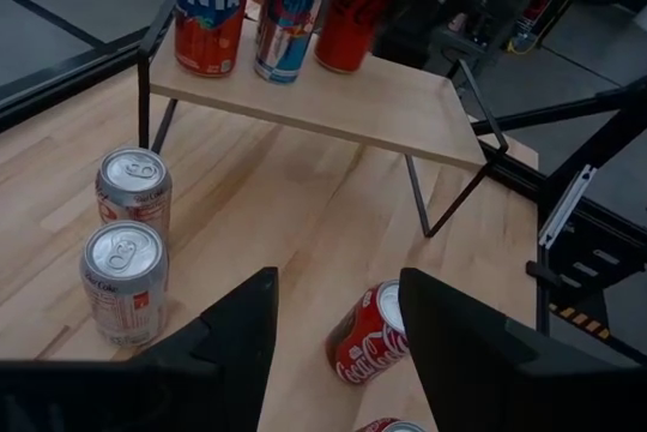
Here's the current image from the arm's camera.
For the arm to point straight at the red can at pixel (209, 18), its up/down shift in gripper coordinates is 10.9 cm up.
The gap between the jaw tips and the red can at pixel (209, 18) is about 34.4 cm.
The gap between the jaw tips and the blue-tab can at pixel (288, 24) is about 35.7 cm.
